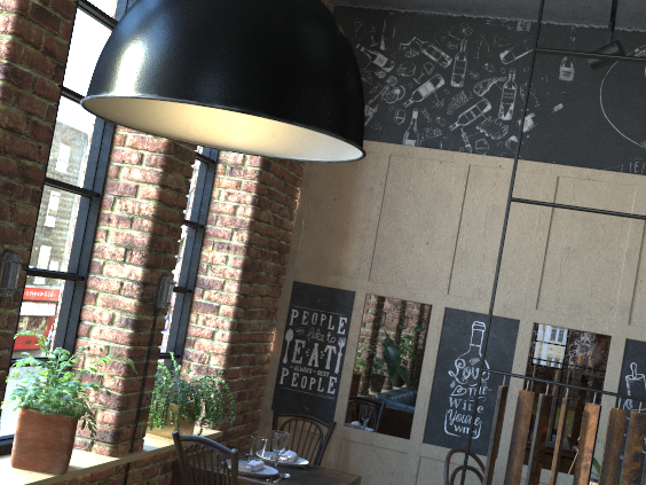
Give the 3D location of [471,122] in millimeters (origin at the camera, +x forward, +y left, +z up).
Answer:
(5802, -839, 685)

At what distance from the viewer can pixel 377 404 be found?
227 inches

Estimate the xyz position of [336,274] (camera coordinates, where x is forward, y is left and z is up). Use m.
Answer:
(5.89, -0.07, -0.19)

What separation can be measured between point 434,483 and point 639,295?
151 centimetres

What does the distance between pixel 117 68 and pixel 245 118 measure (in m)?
0.47

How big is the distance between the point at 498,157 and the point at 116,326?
103 inches

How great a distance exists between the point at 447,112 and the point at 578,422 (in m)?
1.86

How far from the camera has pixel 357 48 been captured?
6.00 meters

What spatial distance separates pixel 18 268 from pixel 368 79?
11.1ft

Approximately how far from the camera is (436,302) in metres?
5.73

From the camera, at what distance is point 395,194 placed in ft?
19.2

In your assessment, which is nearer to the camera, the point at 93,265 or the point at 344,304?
the point at 93,265

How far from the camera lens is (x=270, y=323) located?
5813mm

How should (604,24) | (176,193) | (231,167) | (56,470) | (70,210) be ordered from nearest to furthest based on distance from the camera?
1. (56,470)
2. (70,210)
3. (176,193)
4. (231,167)
5. (604,24)

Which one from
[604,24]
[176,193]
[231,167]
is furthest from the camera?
[604,24]

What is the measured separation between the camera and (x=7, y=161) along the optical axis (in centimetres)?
292

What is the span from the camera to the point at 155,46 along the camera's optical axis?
64.2 inches

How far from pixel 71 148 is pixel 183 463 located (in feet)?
4.81

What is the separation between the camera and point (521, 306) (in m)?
5.63

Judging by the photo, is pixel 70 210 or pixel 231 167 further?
pixel 231 167

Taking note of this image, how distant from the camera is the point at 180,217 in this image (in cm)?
427

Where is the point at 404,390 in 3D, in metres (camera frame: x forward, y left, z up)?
(5.73, -0.46, -0.83)

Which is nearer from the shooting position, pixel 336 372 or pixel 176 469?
pixel 176 469
